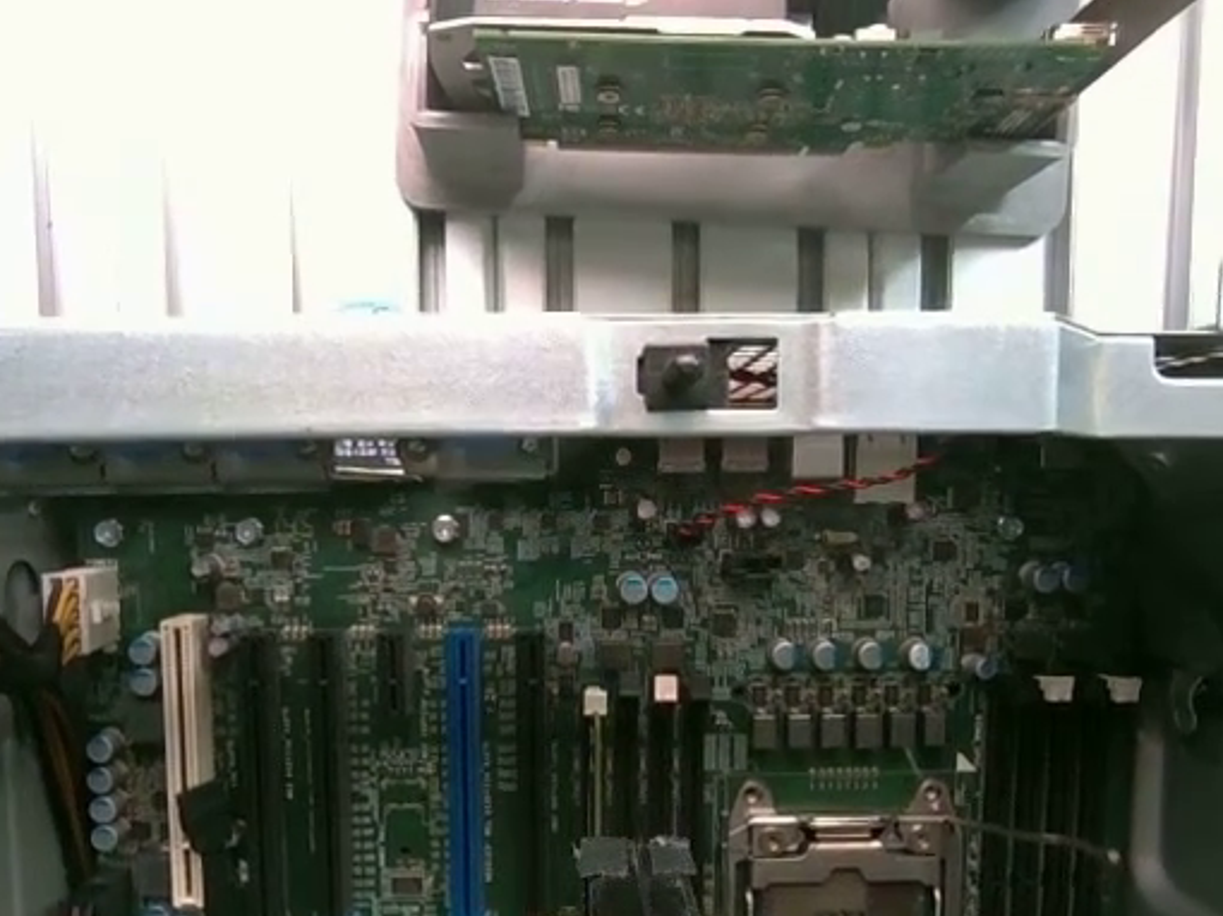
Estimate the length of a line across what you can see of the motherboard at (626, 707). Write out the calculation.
Physical size ≈ 32.4 cm
Opposite edges: (86, 766), (1131, 653)
Apparent size = sqrt((1131 - 86)^2 + (766 - 653)^2) = 1051 px
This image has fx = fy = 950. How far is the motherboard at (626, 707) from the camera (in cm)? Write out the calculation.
Depth = focal length * physical size / apparent size = 950 * 32.4 / 1051 = 29.3 cm
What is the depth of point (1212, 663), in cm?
26.4
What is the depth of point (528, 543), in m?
0.285
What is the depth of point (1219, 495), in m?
0.217
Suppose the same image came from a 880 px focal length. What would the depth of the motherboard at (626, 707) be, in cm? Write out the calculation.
Depth = focal length * physical size / apparent size = 880 * 32.4 / 1051 = 27.1 cm
